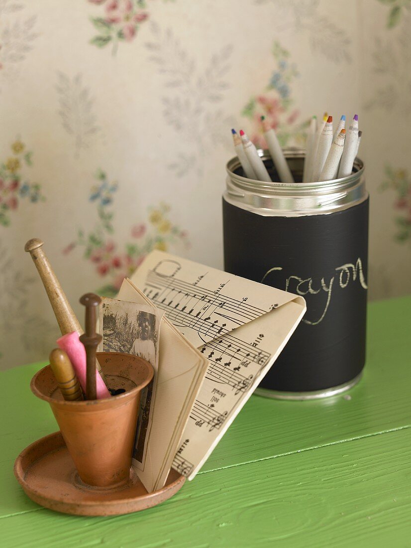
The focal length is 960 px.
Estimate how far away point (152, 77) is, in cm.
77.4
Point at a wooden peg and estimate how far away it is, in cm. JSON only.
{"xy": [54, 292], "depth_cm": 51.2}
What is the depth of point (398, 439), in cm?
55.4
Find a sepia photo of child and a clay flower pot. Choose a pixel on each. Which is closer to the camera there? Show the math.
Sepia photo of child: at (138, 343), depth ~ 53.5 cm
Clay flower pot: at (100, 418), depth ~ 48.5 cm
Comparison: 48.5 < 53.5
Answer: clay flower pot
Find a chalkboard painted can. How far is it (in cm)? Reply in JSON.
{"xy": [306, 267], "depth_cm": 57.3}
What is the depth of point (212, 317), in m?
0.558
